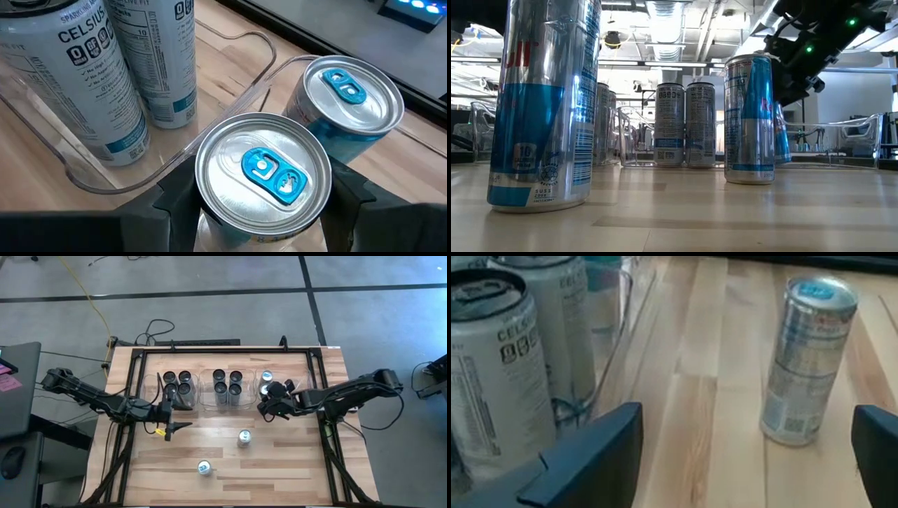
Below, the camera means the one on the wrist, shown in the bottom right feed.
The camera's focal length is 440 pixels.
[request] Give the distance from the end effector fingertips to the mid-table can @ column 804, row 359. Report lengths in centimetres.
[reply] around 22.0 cm
